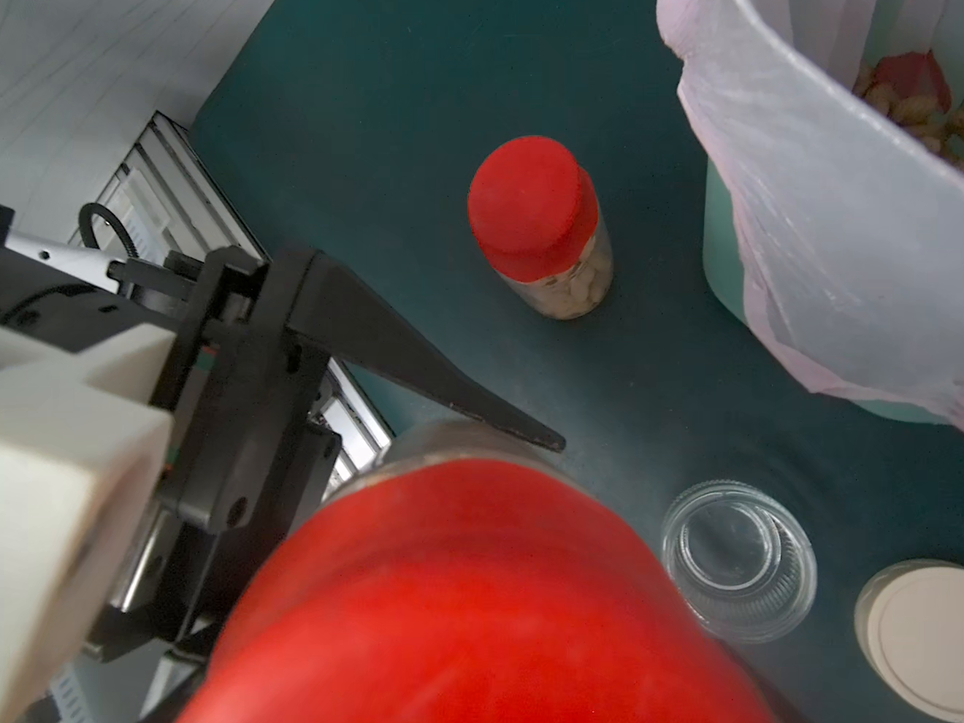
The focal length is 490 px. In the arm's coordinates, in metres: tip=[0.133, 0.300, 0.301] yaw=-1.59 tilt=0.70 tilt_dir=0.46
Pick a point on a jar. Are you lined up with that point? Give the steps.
Jar: at (533, 206)
Going straight down, the gripper lands at: (610, 523)
Offset right in the image ≈ -0.022 m
Offset up in the image ≈ 0.169 m
Image right, in the arm's axes = (cos(yaw), sin(yaw)) = (cos(-1.59), sin(-1.59)) = (-0.019, -1.000)
Image up, in the arm's axes = (-sin(yaw), cos(yaw)) = (1.000, -0.019)
Move = offset right × image right + offset up × image up = -0.022 × (-0.019, -1.000) + 0.169 × (1.000, -0.019) = (0.169, 0.019) m
Goal = tip + move = (0.133, 0.300) + (0.169, 0.019) = (0.302, 0.319) m
Distance to move = √(0.169² + 0.019²) = 0.170 m
Lined up (within 0.02 m)? 0.170 ≥ 0.02, so no
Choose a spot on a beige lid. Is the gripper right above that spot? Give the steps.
Beige lid: at (952, 640)
Going straight down, the gripper lands at: (610, 523)
Offset right in the image ≈ 0.185 m
Offset up in the image ≈ -0.051 m
Image right, in the arm's axes = (cos(yaw), sin(yaw)) = (cos(-1.59), sin(-1.59)) = (-0.019, -1.000)
Image up, in the arm's axes = (-sin(yaw), cos(yaw)) = (1.000, -0.019)
Move = offset right × image right + offset up × image up = 0.185 × (-0.019, -1.000) + (-0.051) × (1.000, -0.019) = (-0.055, -0.184) m
Goal = tip + move = (0.133, 0.300) + (-0.055, -0.184) = (0.078, 0.116) m
Distance to move = √((-0.055)² + (-0.184)²) = 0.192 m
Lined up (within 0.02 m)? 0.192 ≥ 0.02, so no
